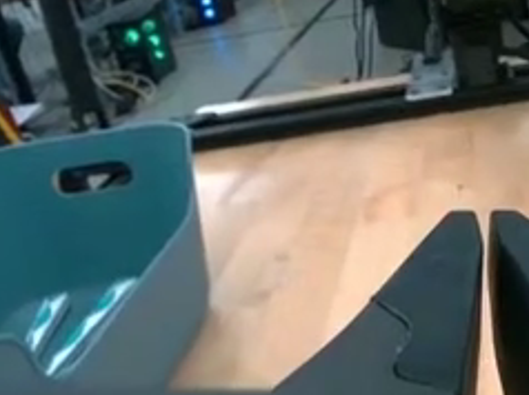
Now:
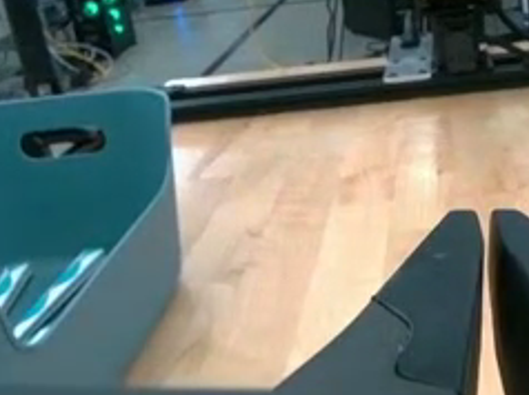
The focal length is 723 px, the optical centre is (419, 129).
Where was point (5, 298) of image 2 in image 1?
[44, 329]
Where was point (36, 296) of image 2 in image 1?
[73, 326]
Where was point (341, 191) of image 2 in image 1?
[365, 211]
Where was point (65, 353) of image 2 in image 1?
[93, 383]
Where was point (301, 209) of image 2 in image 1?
[325, 230]
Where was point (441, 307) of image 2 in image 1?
on the gripper
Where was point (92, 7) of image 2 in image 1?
[132, 36]
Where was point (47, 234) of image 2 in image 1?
[82, 265]
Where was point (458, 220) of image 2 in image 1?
on the gripper
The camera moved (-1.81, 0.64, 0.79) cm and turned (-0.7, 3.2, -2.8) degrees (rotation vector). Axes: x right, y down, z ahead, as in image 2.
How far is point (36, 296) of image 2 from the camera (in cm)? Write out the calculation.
Match in image 1: (73, 326)
Lens distortion: small
With the camera's turn undone = (73, 326) rotated by (0.7, -3.2, 2.8) degrees = (14, 304)
Disparity in x = 14 − 36 = -22 px
Pixels from centre = 14 − 419 = -405 px
Depth = (focal length × move right − pixels from centre × move ahead) ÷ disparity = (723 × (-1.81) − (-405) × 0.79) ÷ (-22) = (-1308.63 − (-319.95)) ÷ (-22) = -988.68 ÷ (-22) = 44.9 cm
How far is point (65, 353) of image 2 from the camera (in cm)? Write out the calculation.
Match in image 1: (93, 383)
Lens distortion: small
With the camera's turn undone = (93, 383) rotated by (0.7, -3.2, 2.8) degrees = (32, 362)
Disparity in x = 32 − 65 = -33 px
Pixels from centre = 32 − 419 = -387 px
Depth = (focal length × move right − pixels from centre × move ahead) ÷ disparity = (723 × (-1.81) − (-387) × 0.79) ÷ (-33) = (-1308.63 − (-305.73)) ÷ (-33) = -1002.9 ÷ (-33) = 30.4 cm
